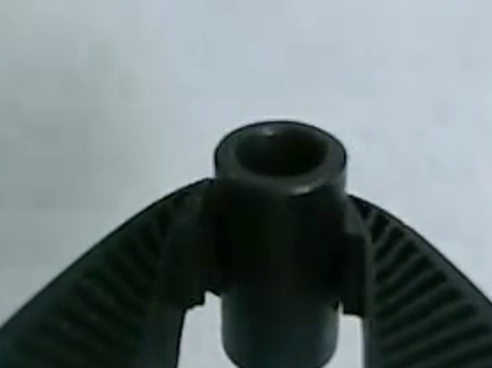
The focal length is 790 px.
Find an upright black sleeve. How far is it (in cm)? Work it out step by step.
Position in the image: (283, 266)
Edges: (211, 255), (366, 244)
Apparent size = √((366 − 211)² + (255 − 244)²) = 155 px
Physical size ≈ 2.6 cm
Depth = focal length × physical size / apparent size = 790 × 2.6 / 155 = 13.3 cm
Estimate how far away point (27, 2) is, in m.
0.223
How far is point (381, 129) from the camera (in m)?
0.219
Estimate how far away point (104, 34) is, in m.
0.222
